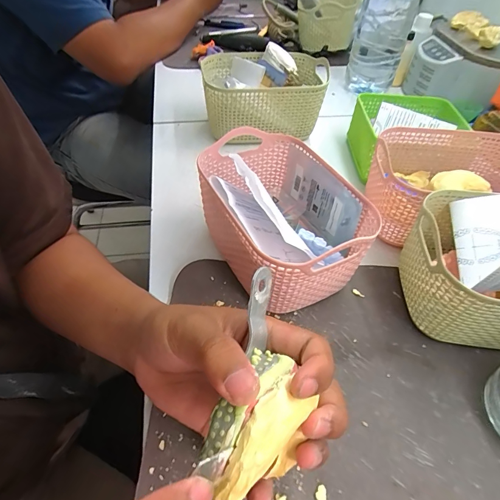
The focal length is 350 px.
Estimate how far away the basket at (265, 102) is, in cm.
50.5
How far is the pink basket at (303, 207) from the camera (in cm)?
33.1
